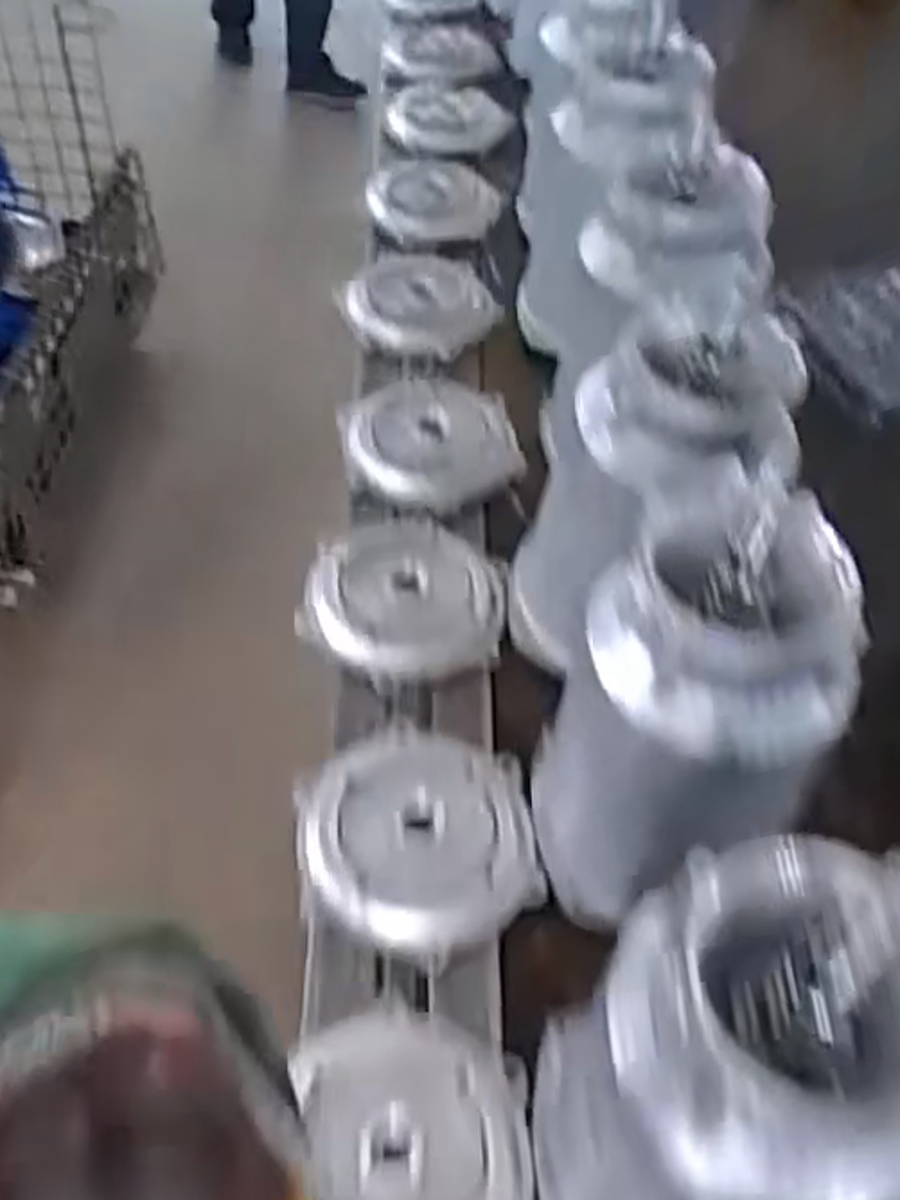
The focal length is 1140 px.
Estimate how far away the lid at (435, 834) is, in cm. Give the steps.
Opposite edges: (296, 848), (536, 848)
Actual size: about 13.0 cm
Size in pixels = 536 - 296 = 240 px
Distance from the camera = focal length * actual size / size in pixels = 1140 * 13.0 / 240 = 61.8 cm
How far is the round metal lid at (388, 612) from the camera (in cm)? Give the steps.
Opposite edges: (297, 610), (505, 610)
Actual size: about 13.3 cm
Size in pixels = 505 - 297 = 208 px
Distance from the camera = focal length * actual size / size in pixels = 1140 * 13.3 / 208 = 72.9 cm
